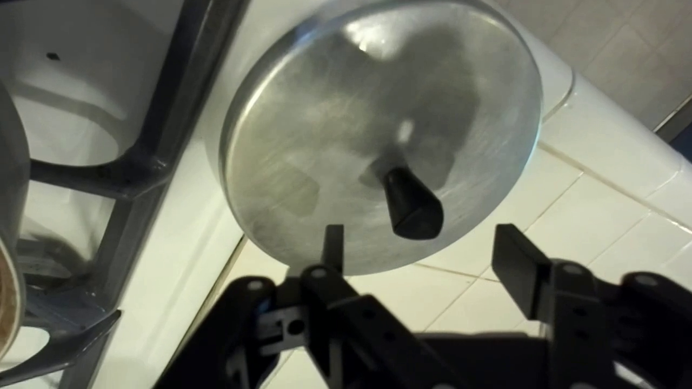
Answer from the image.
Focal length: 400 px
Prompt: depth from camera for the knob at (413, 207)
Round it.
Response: Approx. 17 centimetres

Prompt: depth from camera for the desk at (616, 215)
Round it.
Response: Approx. 32 centimetres

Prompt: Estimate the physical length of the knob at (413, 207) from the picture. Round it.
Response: Approx. 3 centimetres

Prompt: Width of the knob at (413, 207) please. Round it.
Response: Approx. 2 centimetres

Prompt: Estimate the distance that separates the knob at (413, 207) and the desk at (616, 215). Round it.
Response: Approx. 25 centimetres

